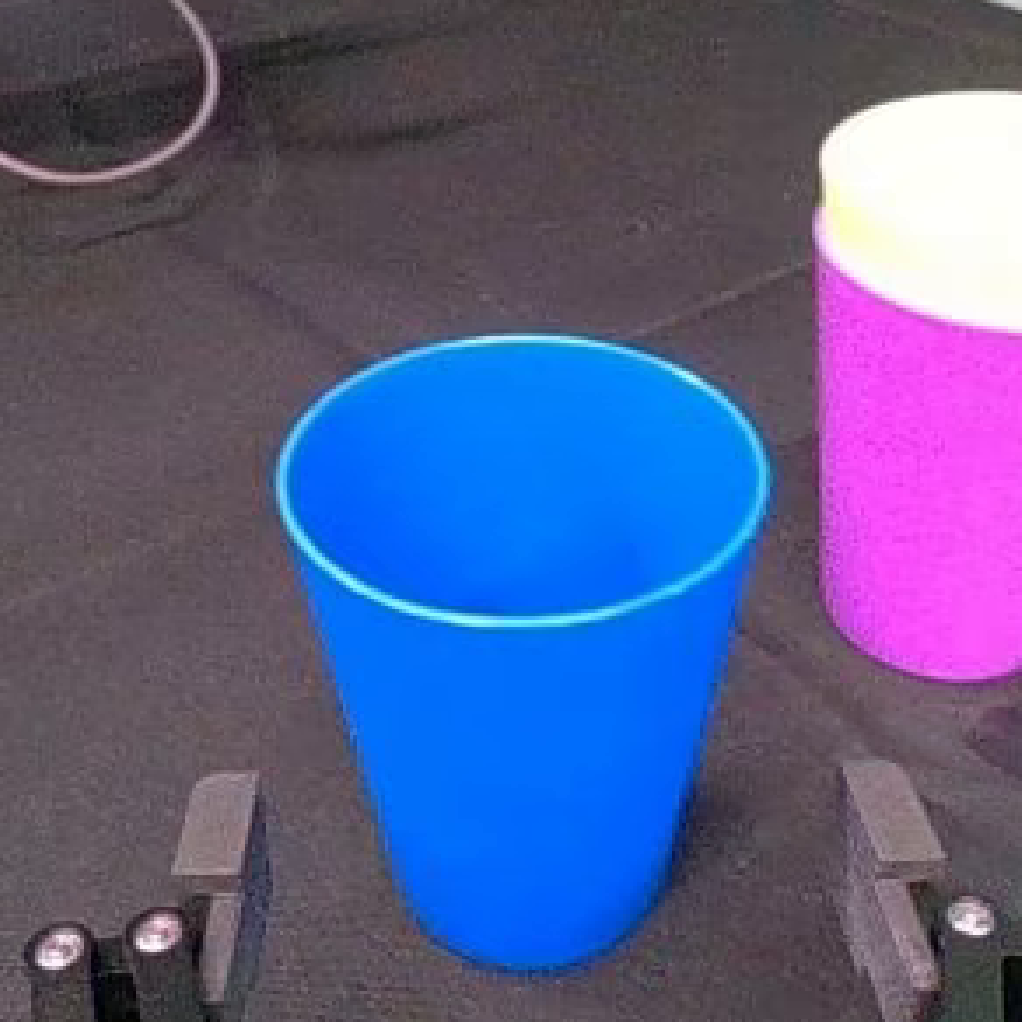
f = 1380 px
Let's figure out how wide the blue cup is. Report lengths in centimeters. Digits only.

5.5

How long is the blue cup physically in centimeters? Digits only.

8.9

